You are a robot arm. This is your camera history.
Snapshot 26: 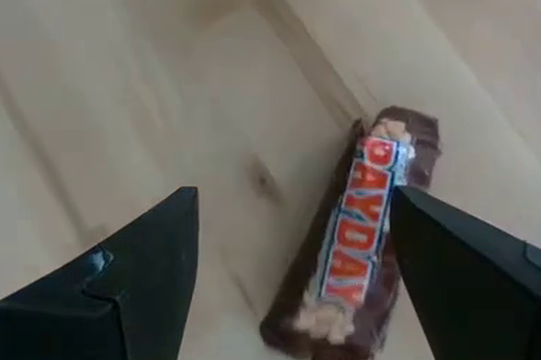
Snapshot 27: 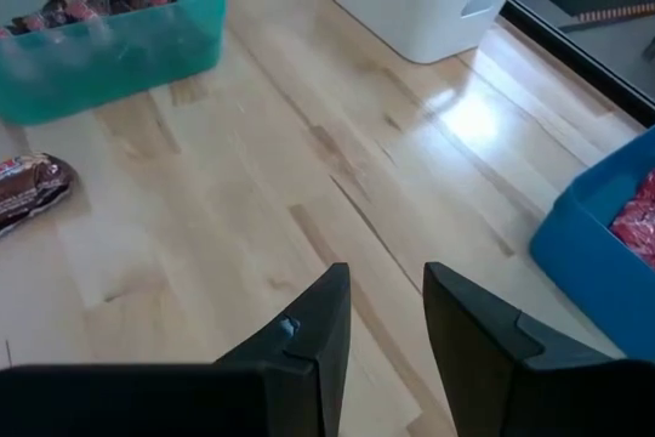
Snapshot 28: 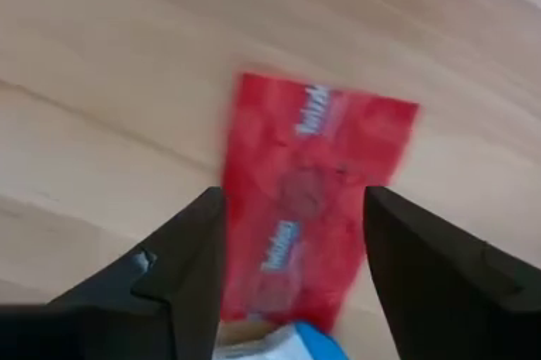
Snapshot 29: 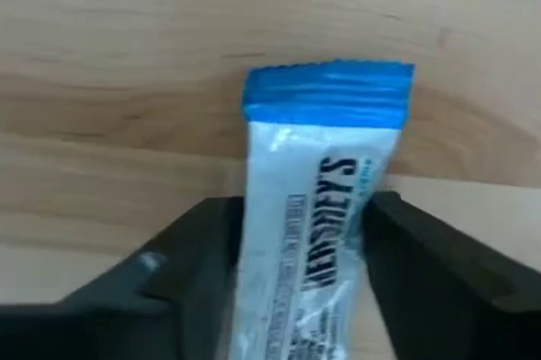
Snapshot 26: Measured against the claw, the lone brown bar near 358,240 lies right.
